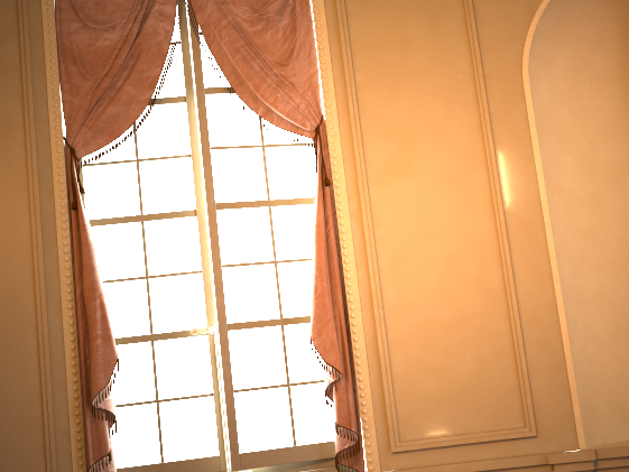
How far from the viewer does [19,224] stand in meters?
4.86

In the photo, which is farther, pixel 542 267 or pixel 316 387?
pixel 316 387

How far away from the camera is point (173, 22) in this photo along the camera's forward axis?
5225mm

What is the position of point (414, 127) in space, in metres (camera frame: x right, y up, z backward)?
(0.50, 0.55, -4.97)

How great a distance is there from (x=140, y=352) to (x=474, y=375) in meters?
1.69

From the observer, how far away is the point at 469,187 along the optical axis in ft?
15.9

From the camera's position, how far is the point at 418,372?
15.7 feet

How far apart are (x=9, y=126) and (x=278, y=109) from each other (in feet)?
4.31

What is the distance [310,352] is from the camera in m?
5.09

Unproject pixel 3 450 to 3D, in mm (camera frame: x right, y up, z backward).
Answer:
(-1412, -977, -4637)

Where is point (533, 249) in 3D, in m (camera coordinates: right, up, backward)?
(1.04, -0.06, -4.68)

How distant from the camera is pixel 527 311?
4.66 metres

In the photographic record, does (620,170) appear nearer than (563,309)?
No

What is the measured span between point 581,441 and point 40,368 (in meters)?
2.53

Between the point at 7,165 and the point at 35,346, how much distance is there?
890mm

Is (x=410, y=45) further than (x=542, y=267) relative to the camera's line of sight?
Yes

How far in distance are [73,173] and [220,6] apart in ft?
3.80

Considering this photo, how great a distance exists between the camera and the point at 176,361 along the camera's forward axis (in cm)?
509

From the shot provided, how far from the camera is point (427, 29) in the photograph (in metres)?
5.02

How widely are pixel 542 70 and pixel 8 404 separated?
3.01 meters

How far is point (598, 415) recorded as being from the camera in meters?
4.62
